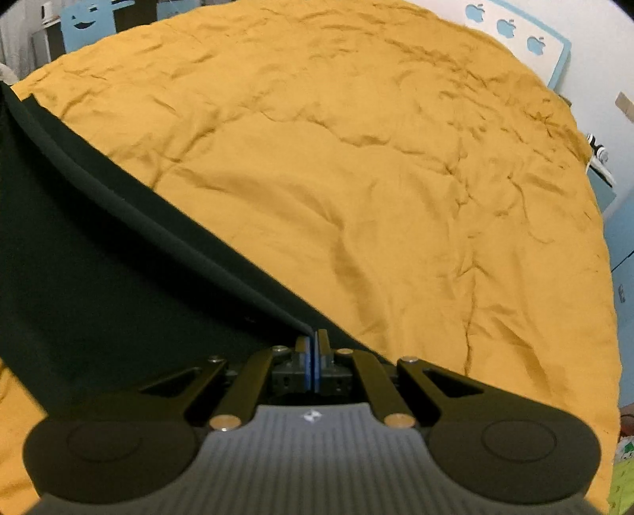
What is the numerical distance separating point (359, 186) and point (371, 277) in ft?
0.340

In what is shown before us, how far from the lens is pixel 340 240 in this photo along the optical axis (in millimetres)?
235

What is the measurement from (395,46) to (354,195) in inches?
31.71

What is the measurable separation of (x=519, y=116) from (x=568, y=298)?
64.4 centimetres

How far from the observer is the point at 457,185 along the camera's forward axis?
0.317 meters

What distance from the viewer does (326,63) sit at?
0.535 m

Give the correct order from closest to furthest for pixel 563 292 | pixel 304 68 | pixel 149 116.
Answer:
pixel 563 292
pixel 149 116
pixel 304 68

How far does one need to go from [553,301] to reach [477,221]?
0.129 metres

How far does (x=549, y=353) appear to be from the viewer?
0.197 metres

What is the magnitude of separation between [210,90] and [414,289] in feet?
1.385

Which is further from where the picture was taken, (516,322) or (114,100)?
(114,100)

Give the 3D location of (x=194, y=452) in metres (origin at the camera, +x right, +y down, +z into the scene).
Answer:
(-0.023, 0.035, 0.045)

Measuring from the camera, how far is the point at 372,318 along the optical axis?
0.202m

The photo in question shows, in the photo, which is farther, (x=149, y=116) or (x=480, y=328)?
(x=149, y=116)

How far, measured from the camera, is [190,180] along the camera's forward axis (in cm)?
26.7

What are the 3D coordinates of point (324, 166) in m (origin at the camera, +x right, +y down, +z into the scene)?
(0.010, -0.105, 0.291)

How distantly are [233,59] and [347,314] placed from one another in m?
0.584

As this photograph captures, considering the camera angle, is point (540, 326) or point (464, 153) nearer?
point (540, 326)

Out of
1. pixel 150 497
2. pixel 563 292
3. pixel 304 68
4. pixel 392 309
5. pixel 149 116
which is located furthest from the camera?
pixel 304 68

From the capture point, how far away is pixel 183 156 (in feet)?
0.948

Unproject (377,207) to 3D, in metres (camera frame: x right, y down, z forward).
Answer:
(0.057, -0.056, 0.262)

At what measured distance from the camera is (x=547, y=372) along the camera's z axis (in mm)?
184

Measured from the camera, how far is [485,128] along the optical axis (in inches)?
18.36
